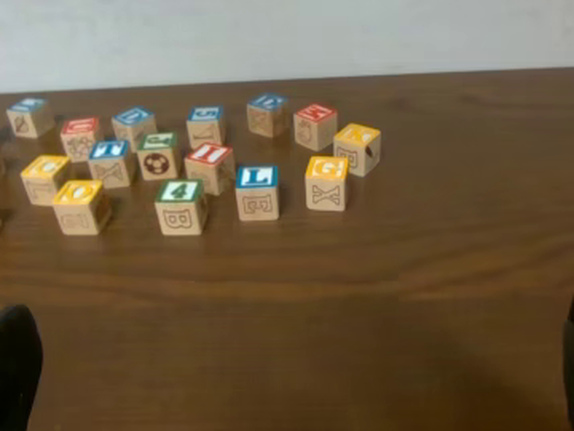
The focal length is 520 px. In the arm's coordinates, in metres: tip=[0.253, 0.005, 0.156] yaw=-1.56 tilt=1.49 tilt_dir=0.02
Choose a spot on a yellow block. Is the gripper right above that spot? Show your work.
Yellow block: at (326, 168)
Going straight down, the gripper lands: below the image
Error right in the image ≈ 0.015 m
Error up in the image ≈ 0.276 m
Image right, in the arm's axes = (cos(yaw), sin(yaw)) = (cos(-1.56), sin(-1.56)) = (0.011, -1.000)
Image up, in the arm's axes = (-sin(yaw), cos(yaw)) = (1.000, 0.011)
Move = error right * image right + error up * image up = 0.015 * (0.011, -1.000) + 0.276 * (1.000, 0.011) = (0.276, -0.012) m
New position = tip + move = (0.253, 0.005) + (0.276, -0.012) = (0.529, -0.007) m
Length of the move = sqrt(0.276^2 + (-0.012)^2) = 0.276 m
Lined up (within 0.02 m)? 0.276 >= 0.02, so no
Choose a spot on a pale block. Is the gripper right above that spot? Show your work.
Pale block: at (180, 205)
Going straight down, the gripper lands: below the image
Error right in the image ≈ -0.090 m
Error up in the image ≈ 0.241 m
Image right, in the arm's axes = (cos(yaw), sin(yaw)) = (cos(-1.56), sin(-1.56)) = (0.011, -1.000)
Image up, in the arm's axes = (-sin(yaw), cos(yaw)) = (1.000, 0.011)
Move = error right * image right + error up * image up = -0.090 * (0.011, -1.000) + 0.241 * (1.000, 0.011) = (0.240, 0.093) m
New position = tip + move = (0.253, 0.005) + (0.240, 0.093) = (0.493, 0.098) m
Length of the move = sqrt(0.240^2 + 0.093^2) = 0.257 m
Lined up (within 0.02 m)? 0.257 >= 0.02, so no
